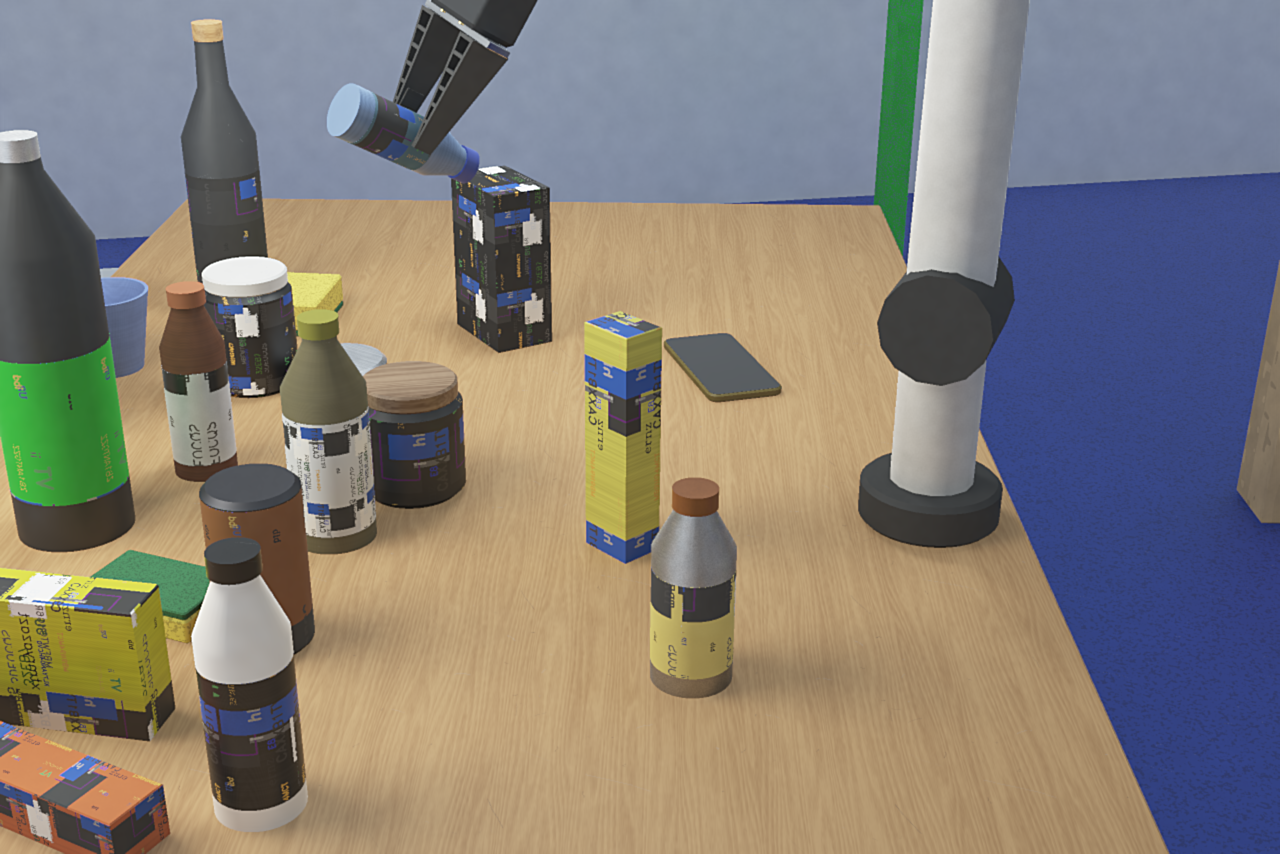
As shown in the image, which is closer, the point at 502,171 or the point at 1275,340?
the point at 502,171

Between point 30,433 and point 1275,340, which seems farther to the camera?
point 1275,340

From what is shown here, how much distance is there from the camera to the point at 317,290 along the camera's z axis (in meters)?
1.62

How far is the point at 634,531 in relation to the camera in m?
1.17

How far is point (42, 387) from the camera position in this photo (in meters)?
1.13

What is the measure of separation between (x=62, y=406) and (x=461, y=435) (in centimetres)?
30.4

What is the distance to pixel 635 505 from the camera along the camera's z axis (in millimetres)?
1158

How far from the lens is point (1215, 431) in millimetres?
3455

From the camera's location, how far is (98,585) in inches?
37.60

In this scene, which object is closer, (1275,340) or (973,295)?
(973,295)

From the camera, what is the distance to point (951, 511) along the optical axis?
1184mm

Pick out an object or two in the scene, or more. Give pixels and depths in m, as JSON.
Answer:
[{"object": "bottle", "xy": [329, 438], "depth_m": 1.142}]

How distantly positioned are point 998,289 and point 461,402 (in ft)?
1.41

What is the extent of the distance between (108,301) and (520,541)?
1.900ft

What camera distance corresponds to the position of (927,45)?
4.98 metres

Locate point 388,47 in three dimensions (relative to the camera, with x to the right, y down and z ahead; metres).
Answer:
(-0.749, -1.130, 4.615)

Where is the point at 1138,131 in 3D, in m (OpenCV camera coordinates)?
(1.697, -1.006, 5.276)

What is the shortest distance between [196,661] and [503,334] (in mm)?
742
